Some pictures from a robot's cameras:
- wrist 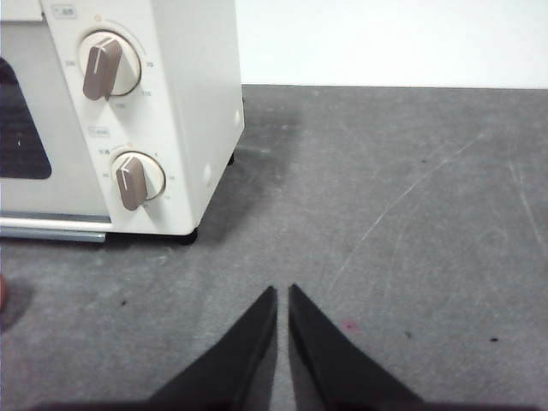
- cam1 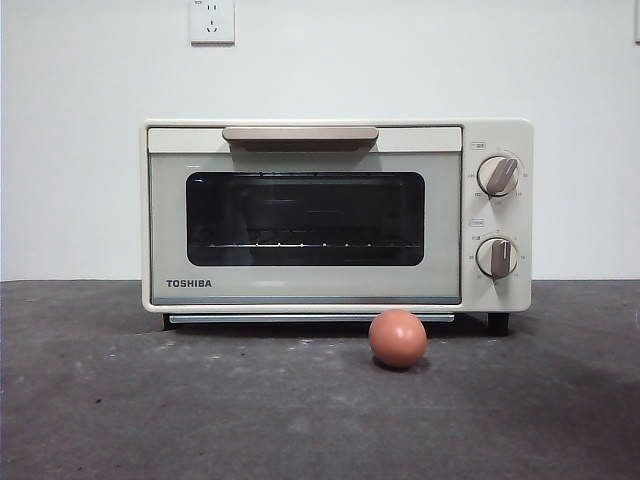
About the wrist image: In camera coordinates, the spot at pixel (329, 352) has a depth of 0.08 metres.
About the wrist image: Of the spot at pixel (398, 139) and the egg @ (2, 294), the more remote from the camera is the spot at pixel (398, 139).
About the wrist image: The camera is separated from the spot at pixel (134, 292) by 0.28 metres.
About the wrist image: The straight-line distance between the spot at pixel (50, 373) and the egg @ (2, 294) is 0.07 metres.
